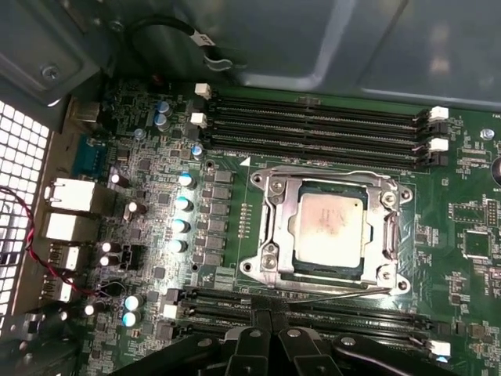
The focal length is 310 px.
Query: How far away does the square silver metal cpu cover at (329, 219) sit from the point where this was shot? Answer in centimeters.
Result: Approximately 18.6 centimeters.
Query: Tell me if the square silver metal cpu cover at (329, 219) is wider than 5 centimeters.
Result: No.
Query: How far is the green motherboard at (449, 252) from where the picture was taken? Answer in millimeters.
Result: Approximately 189 millimeters.
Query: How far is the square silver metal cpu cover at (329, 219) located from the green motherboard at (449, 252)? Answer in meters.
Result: Approximately 0.078 meters.
